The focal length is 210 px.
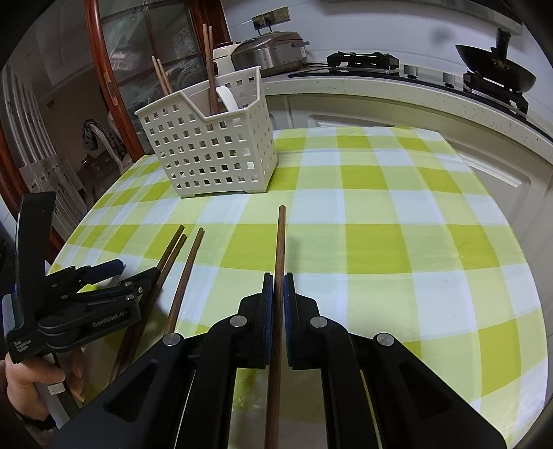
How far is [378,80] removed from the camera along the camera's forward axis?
1.086ft

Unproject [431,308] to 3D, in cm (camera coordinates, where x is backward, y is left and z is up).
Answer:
(-12.4, -11.7, -6.1)

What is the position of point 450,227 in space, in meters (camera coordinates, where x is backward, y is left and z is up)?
(-0.169, -0.180, 0.001)

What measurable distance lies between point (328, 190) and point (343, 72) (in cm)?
51.4

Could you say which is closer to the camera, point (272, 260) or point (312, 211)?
point (272, 260)

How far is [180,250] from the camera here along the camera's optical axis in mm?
219

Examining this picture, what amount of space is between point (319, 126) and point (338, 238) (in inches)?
17.77

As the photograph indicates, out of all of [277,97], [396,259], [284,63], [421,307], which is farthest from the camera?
[284,63]

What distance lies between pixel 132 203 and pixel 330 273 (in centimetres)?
36.9

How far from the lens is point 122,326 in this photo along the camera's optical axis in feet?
0.39

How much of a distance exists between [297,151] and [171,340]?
0.33 metres

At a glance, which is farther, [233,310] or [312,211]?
[312,211]

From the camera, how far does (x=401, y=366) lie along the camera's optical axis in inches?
2.06

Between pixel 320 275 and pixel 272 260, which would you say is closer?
pixel 320 275

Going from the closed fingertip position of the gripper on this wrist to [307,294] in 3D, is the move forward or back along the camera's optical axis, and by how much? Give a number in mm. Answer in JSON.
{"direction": "forward", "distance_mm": 30}

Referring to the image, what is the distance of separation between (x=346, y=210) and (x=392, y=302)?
0.11 meters

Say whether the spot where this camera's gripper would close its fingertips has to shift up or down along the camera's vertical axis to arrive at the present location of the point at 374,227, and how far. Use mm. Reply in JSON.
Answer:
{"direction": "up", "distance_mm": 37}

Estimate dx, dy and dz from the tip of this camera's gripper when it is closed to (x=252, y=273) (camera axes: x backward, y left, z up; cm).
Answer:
(-5.4, 2.3, -0.2)

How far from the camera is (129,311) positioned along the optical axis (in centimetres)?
12.5

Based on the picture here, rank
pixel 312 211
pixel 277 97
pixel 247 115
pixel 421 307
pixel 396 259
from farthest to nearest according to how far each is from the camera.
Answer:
pixel 277 97
pixel 312 211
pixel 247 115
pixel 396 259
pixel 421 307

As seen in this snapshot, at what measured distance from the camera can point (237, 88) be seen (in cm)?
23.4

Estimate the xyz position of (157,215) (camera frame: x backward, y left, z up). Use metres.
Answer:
(-0.282, 0.179, 0.020)

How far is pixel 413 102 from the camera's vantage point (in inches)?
12.20

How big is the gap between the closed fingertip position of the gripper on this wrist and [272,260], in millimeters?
60

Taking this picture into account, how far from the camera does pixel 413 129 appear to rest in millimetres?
348

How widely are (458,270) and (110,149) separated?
98.38 inches

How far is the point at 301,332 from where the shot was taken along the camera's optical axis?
7.6cm
